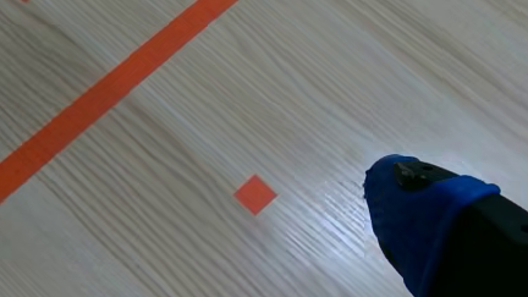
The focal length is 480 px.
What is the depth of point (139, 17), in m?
0.34
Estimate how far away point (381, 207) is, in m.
0.10
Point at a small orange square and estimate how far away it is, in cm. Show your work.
Pixel: (254, 194)
Endpoints: (244, 184), (266, 206)
Apparent size = sqrt((266 - 244)**2 + (206 - 184)**2) = 31 px
True size ~ 1.9 cm
Depth = focal length * true size / apparent size = 480 * 1.9 / 31 = 29.4 cm
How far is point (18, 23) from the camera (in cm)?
32.5
